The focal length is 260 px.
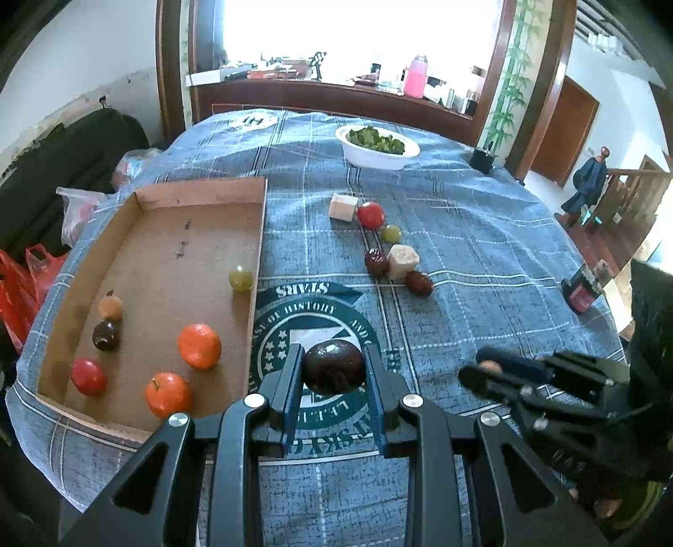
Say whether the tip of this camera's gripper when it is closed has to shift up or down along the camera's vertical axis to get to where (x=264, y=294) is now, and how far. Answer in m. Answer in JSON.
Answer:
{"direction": "up", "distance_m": 0.026}

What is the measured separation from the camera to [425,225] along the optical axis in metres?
0.328

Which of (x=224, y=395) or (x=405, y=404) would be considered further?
(x=224, y=395)

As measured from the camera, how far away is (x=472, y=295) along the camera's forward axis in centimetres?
25.7

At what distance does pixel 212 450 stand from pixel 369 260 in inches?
8.64

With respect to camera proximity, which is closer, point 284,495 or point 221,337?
point 284,495

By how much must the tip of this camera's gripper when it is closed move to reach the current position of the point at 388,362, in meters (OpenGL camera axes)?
(0.045, -0.029, -0.071)

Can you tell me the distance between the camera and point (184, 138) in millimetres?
442

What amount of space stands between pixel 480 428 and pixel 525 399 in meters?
0.088

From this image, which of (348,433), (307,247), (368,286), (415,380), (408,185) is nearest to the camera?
(348,433)

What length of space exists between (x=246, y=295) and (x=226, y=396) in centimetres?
9.3

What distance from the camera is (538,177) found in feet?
8.988

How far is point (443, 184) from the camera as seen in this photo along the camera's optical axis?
408 mm

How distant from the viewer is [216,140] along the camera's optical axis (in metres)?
0.446

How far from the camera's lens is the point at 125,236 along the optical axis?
0.828 feet

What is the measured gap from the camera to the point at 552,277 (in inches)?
11.73

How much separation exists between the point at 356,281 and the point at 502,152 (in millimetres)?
1048

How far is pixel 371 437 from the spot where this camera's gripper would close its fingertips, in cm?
8.5

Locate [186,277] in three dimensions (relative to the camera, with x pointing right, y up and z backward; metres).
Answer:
(-0.144, 0.007, -0.226)

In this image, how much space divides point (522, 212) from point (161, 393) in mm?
607

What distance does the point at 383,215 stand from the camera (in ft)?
0.989

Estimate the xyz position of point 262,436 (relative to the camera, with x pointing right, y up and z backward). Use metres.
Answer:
(-0.021, -0.046, -0.067)

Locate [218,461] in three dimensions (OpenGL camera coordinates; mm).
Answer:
(-30, -46, -52)

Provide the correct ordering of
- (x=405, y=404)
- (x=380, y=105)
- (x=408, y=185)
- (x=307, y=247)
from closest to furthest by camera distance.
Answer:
(x=405, y=404) < (x=307, y=247) < (x=408, y=185) < (x=380, y=105)

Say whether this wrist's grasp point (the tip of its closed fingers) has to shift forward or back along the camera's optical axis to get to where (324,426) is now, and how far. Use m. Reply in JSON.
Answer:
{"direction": "forward", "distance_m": 0.032}

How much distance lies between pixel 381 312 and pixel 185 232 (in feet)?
0.780

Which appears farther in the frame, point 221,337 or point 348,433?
point 221,337
